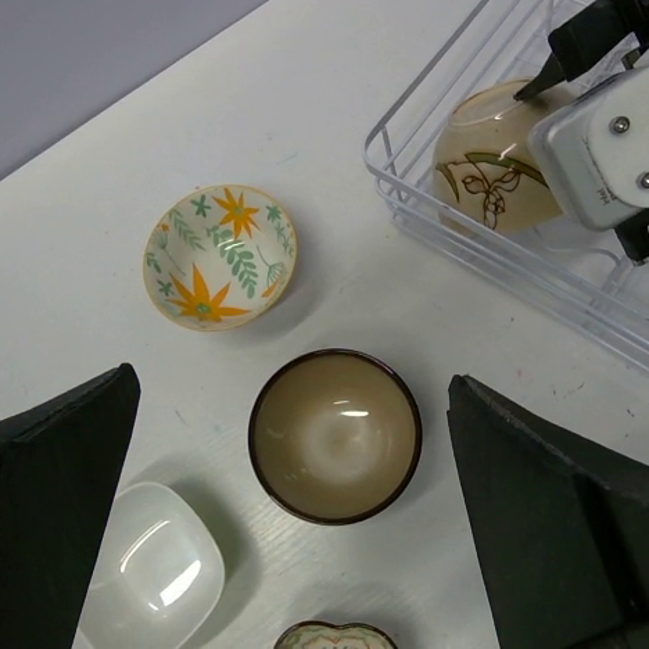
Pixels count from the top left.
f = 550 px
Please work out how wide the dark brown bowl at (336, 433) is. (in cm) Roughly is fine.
11
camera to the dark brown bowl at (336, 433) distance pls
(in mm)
398
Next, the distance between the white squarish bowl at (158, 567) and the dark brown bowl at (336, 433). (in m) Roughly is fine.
0.16
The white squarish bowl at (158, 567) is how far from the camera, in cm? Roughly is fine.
39
